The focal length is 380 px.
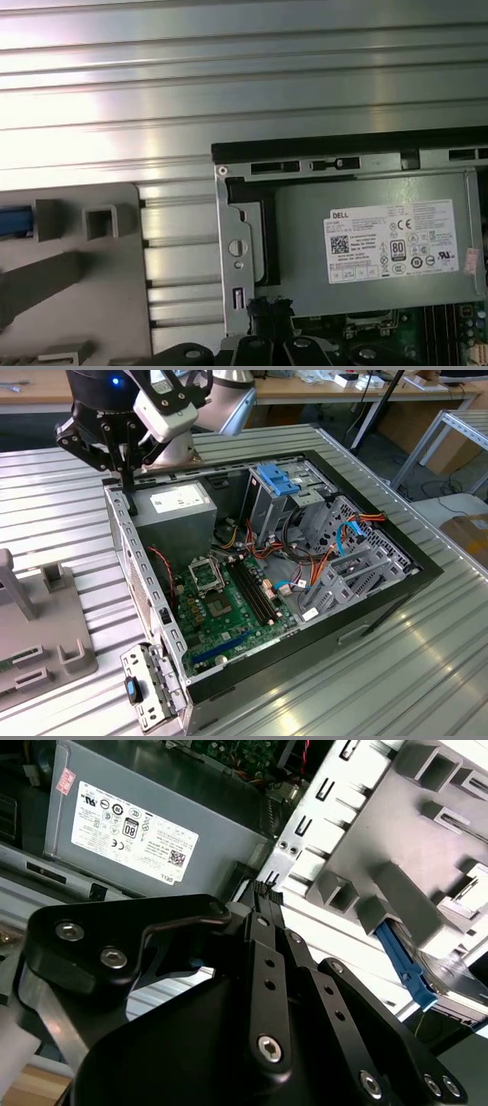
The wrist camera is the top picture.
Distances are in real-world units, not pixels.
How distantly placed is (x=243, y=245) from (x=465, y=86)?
0.32 m

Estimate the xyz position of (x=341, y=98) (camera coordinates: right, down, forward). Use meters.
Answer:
(0.098, -0.085, 0.377)

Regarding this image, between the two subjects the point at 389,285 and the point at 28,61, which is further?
the point at 28,61

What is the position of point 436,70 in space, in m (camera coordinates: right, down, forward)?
(0.196, -0.115, 0.381)

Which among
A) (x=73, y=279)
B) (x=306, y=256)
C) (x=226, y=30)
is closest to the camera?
(x=306, y=256)

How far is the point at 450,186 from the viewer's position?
21.9 cm

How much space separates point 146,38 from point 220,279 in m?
0.25

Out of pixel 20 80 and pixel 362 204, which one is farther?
pixel 20 80

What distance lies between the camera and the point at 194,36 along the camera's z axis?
0.37 meters

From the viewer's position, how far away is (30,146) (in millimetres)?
367

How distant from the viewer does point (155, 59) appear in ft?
1.22

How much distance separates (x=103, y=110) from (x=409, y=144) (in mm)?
286

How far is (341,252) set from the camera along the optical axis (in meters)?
0.22

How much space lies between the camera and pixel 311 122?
37.6cm

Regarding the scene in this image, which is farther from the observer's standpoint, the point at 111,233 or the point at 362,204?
the point at 111,233

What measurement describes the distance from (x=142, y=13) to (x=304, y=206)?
27.7 cm

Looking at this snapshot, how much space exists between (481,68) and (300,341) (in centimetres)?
38.6

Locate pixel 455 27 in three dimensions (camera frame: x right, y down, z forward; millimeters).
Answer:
(218, -160, 382)

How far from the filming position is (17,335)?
0.35 m

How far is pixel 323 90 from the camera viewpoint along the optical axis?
37.7cm

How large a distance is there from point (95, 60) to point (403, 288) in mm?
338

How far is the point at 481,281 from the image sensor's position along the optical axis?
21.9 cm

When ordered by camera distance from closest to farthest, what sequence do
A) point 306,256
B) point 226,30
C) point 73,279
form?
point 306,256
point 73,279
point 226,30
